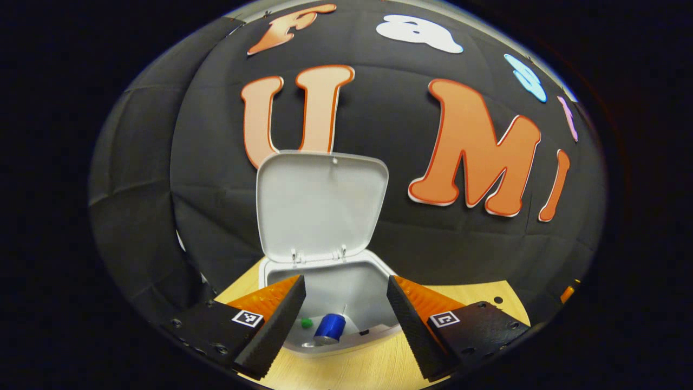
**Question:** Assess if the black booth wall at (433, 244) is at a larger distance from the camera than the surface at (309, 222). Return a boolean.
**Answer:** true

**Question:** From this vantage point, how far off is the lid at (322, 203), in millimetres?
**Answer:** 264mm

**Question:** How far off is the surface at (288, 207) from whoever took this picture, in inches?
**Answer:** 9.5in

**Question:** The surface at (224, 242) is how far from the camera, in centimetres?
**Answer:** 51.8cm

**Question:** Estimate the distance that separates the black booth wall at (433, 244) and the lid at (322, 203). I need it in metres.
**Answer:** 0.330m

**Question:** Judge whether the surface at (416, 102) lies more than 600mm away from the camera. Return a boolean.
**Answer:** false

